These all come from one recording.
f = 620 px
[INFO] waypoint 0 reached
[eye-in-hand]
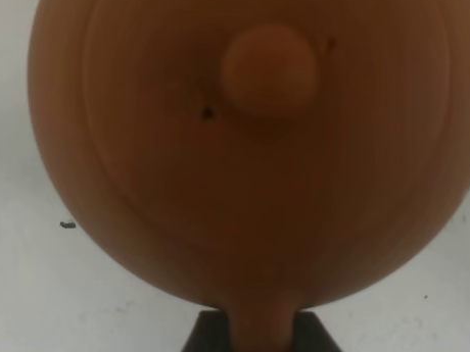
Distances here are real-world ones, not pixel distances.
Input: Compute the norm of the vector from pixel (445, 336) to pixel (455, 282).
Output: 16 mm
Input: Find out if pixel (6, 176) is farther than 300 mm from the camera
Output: No
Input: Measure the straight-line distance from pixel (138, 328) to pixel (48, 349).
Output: 31 mm
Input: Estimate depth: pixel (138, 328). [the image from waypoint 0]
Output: 192 mm
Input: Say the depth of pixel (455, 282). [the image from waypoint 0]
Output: 176 mm
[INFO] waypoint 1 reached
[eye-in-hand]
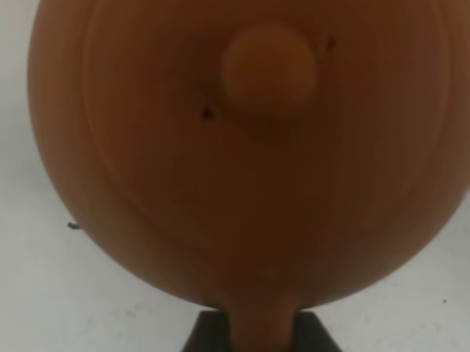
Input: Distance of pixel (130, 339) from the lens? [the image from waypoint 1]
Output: 189 mm
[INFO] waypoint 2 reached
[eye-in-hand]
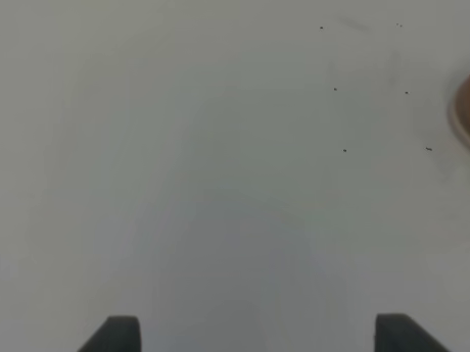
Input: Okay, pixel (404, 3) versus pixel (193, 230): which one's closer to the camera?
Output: Pixel (193, 230)
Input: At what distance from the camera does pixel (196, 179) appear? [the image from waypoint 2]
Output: 402 mm
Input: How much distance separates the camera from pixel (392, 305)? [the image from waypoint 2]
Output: 355 mm
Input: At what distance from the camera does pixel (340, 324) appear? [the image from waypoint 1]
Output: 179 mm
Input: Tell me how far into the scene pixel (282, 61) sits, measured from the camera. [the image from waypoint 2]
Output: 461 mm
